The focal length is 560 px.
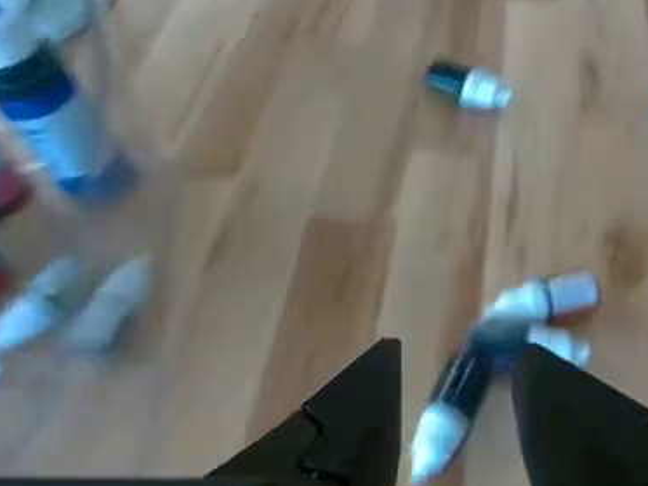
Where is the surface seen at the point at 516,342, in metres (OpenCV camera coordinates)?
(0.077, 0.040, 0.215)

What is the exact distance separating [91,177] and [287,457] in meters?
0.261

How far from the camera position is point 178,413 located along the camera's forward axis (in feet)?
0.789

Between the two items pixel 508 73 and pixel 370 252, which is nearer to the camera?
pixel 370 252

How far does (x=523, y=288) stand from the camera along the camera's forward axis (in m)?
0.228

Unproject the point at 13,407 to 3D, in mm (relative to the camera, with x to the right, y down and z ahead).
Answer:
(-129, 70, 256)

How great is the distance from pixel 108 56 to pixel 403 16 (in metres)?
0.192

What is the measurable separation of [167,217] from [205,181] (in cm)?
2.8

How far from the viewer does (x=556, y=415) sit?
7.8 centimetres

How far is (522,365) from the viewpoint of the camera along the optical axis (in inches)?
3.70

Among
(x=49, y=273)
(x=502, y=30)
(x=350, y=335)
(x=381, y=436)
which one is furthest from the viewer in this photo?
(x=502, y=30)

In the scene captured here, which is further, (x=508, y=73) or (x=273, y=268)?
(x=508, y=73)

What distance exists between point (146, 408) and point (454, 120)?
212mm

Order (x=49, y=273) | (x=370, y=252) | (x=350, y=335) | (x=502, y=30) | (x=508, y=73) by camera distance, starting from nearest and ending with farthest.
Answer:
(x=350, y=335) → (x=370, y=252) → (x=49, y=273) → (x=508, y=73) → (x=502, y=30)

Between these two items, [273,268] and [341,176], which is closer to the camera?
[273,268]

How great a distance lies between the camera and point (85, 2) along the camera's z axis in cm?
41.4

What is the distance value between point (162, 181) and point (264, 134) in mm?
60

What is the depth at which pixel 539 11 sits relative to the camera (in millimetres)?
358

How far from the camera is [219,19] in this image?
39.9 centimetres

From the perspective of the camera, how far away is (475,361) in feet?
0.708

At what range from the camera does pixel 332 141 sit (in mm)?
317

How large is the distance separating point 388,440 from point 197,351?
0.188m

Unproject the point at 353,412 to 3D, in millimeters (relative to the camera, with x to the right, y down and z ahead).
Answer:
(4, 22, 73)
